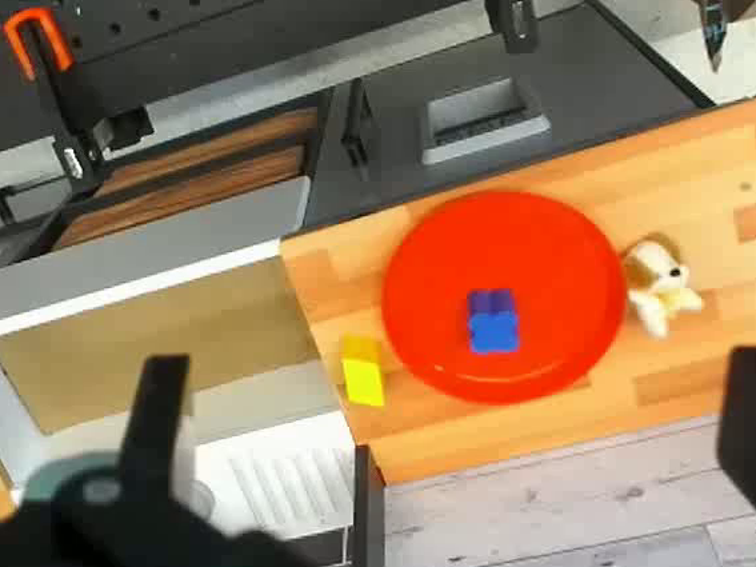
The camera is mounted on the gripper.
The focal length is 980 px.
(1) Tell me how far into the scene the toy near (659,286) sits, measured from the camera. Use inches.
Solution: 29.4 inches.
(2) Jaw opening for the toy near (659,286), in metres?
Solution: 0.050 metres.
